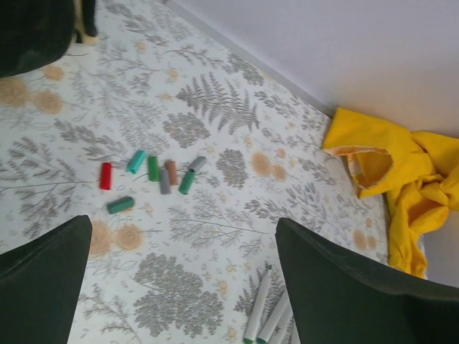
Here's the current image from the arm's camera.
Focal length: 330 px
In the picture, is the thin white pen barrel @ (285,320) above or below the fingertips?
below

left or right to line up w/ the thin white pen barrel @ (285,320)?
right

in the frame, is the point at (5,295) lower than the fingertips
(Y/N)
Y

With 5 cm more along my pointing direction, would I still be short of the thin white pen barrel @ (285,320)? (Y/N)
Y

